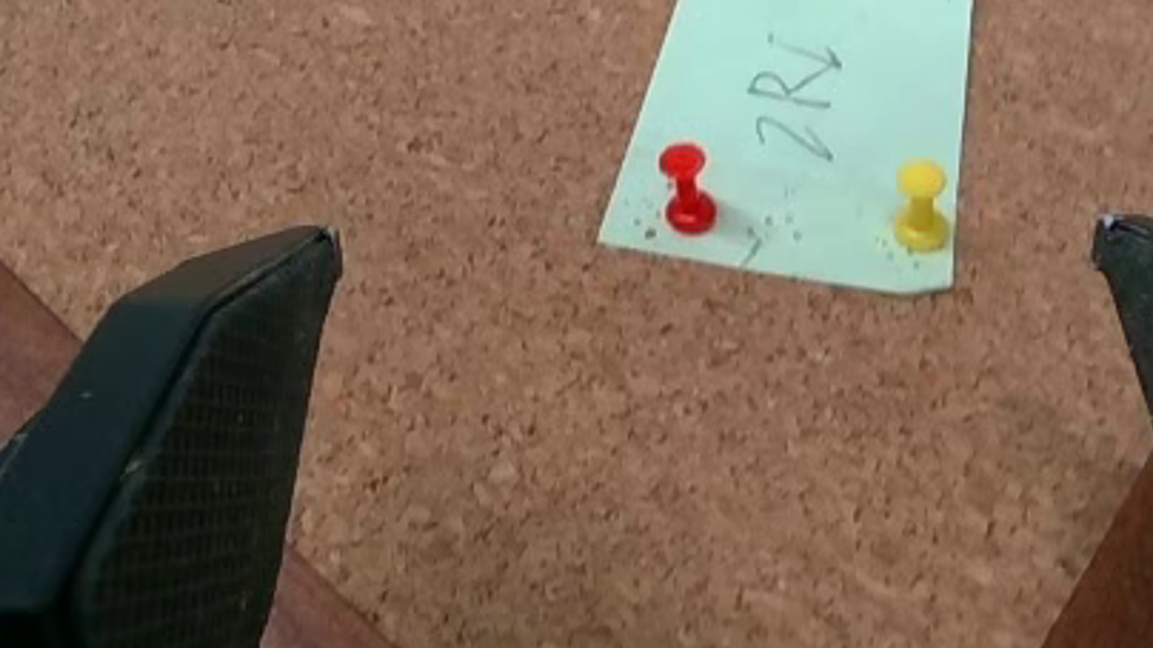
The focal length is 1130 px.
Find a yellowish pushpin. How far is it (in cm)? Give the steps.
Position in the image: (923, 229)
Opposite edges: (921, 161), (921, 252)
Size in the image = 252 - 161 = 91 px
Actual size ~ 1.3 cm
Depth = focal length * actual size / size in the image = 1130 * 1.3 / 91 = 16.1 cm
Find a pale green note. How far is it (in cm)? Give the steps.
Position in the image: (814, 69)
Opposite edges: (650, 85), (960, 130)
Size in the image = sqrt((960 - 650)**2 + (130 - 85)**2) = 313 px
Actual size ~ 5.0 cm
Depth = focal length * actual size / size in the image = 1130 * 5.0 / 313 = 18.1 cm
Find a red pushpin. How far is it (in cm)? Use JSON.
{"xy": [689, 212], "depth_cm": 16.5}
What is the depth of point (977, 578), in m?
0.130
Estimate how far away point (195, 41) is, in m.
0.198
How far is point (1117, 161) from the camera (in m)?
0.172
